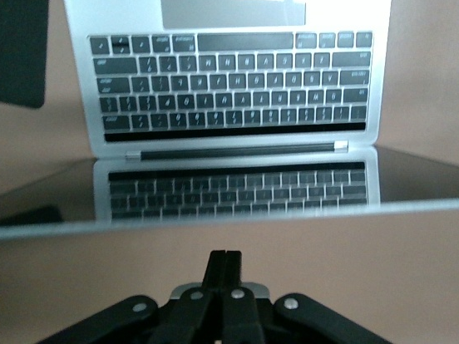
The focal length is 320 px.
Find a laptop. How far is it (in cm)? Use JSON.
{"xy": [229, 61], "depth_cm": 31.3}
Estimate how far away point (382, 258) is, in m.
0.408
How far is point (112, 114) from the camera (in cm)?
32.0
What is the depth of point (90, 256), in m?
0.369
